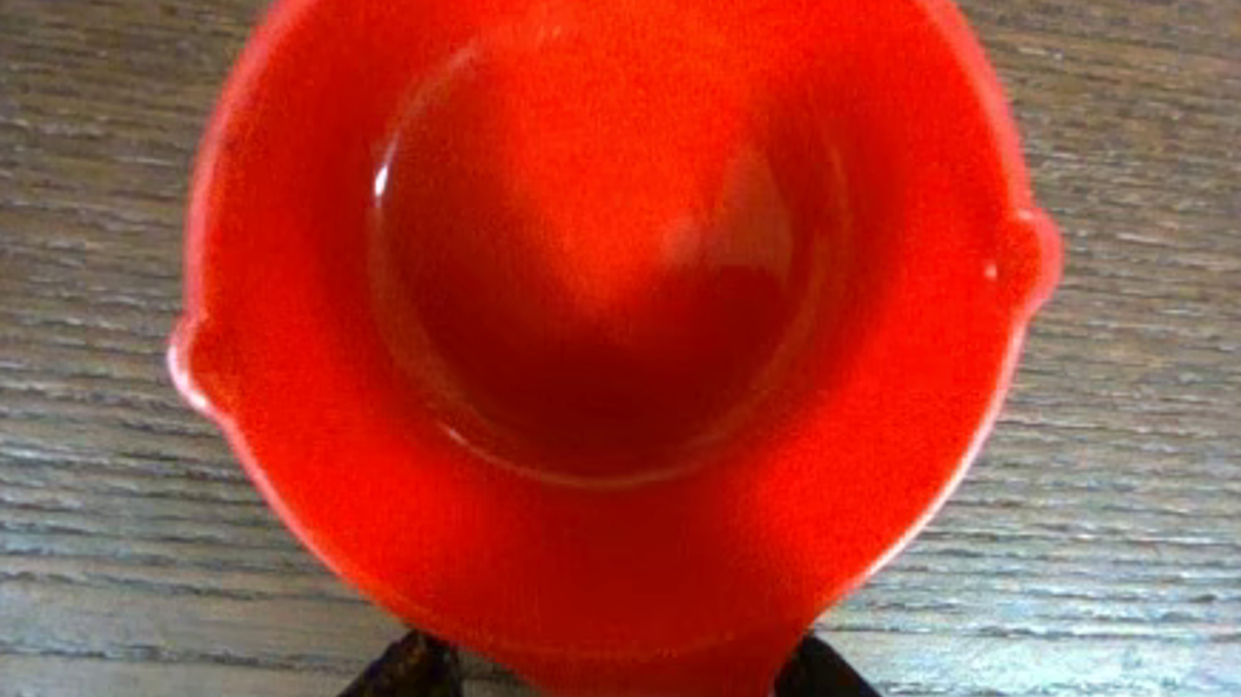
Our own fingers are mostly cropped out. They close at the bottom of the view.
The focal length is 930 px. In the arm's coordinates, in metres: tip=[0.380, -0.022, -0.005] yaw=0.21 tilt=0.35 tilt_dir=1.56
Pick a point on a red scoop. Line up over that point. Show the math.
Red scoop: at (627, 246)
Where the gripper would land: (624, 683)
Offset right in the picture ≈ 0.000 m
Offset up in the picture ≈ 0.045 m
Picture right, in the arm's axes = (cos(yaw), sin(yaw)) = (cos(0.21), sin(0.21)) = (0.978, 0.208)
Picture up, in the arm's axes = (-sin(yaw), cos(yaw)) = (-0.208, 0.978)
Move = offset right · picture right + offset up · picture up = 0.000 · (0.978, 0.208) + 0.045 · (-0.208, 0.978) = (-0.009, 0.044) m
Target = tip + move = (0.380, -0.022) + (-0.009, 0.044) = (0.371, 0.022) m
Length of the move = √((-0.009)² + 0.044²) = 0.045 m
Lined up already (within 0.02 m)? 0.045 ≥ 0.02, so no
